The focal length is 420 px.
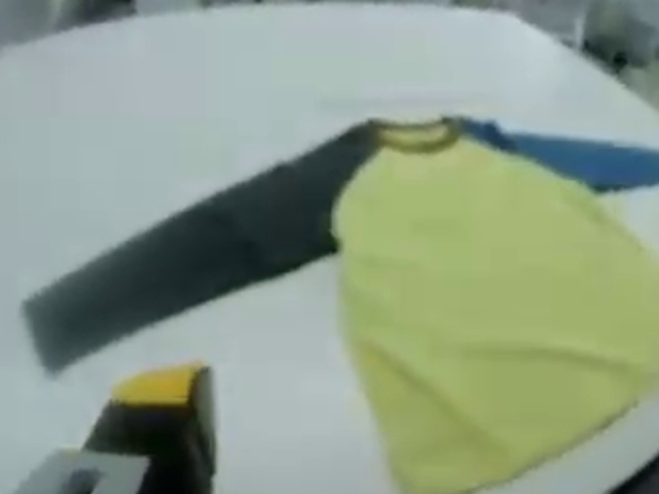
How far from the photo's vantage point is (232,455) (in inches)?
10.24

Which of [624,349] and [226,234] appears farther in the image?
[226,234]

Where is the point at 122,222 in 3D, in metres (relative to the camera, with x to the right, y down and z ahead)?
(-0.225, -0.019, 0.408)

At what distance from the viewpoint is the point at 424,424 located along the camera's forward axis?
0.275 meters

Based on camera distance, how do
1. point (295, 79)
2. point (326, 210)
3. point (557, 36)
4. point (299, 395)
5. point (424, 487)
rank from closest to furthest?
point (424, 487) < point (299, 395) < point (326, 210) < point (295, 79) < point (557, 36)

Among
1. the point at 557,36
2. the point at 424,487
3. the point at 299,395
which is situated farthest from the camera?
the point at 557,36

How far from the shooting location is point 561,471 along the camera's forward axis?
9.38 inches

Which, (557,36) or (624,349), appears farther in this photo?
(557,36)

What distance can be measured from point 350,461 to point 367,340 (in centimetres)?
10.0

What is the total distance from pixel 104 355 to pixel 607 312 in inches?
17.80

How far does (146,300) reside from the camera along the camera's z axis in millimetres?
344

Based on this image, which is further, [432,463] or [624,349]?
[624,349]

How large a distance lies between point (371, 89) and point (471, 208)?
30.2 cm

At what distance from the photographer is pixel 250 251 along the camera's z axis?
1.268ft

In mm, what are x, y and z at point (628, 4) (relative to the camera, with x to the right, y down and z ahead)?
(2415, -2047, 2390)

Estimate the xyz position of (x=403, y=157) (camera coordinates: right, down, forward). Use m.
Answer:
(0.088, -0.109, 0.494)

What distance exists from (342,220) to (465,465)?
250 mm

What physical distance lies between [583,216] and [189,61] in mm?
703

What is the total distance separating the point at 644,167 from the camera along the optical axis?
0.508 meters

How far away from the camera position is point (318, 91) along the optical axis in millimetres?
619

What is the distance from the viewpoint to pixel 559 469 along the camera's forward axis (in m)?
0.240

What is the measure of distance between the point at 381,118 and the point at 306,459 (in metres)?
0.456

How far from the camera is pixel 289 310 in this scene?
0.347 m
